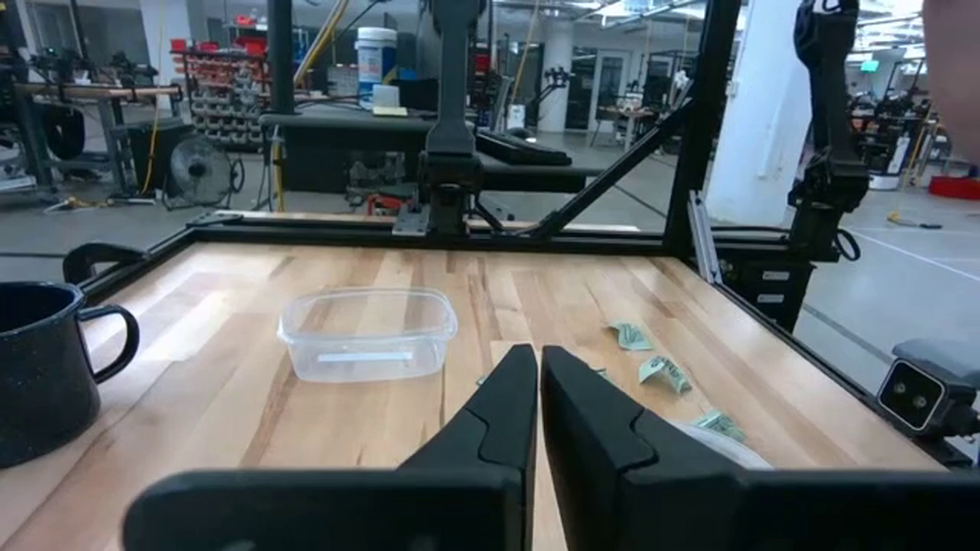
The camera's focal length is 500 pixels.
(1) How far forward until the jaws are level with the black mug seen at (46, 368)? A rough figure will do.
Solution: 17 cm.
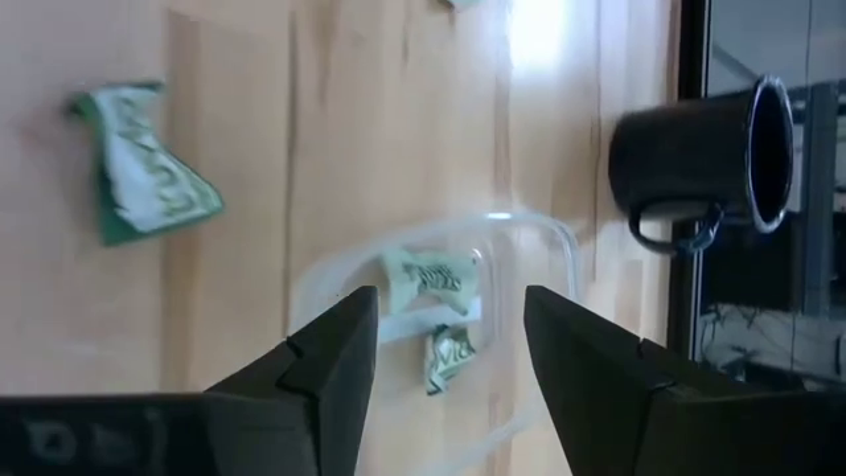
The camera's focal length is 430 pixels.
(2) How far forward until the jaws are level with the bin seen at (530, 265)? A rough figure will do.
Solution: 15 cm.
